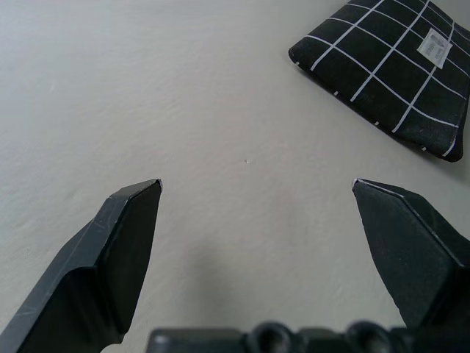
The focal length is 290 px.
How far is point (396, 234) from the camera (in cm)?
7.7
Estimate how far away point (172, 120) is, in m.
0.166
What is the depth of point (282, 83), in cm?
20.9
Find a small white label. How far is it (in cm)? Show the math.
Location: (435, 48)
Edges: (423, 40), (447, 55)
Size in pixels = √((447 - 423)² + (55 - 40)²) = 28 px
Physical size ≈ 2.5 cm
Distance from the camera = focal length × physical size / size in pixels = 290 × 2.5 / 28 = 25.9 cm
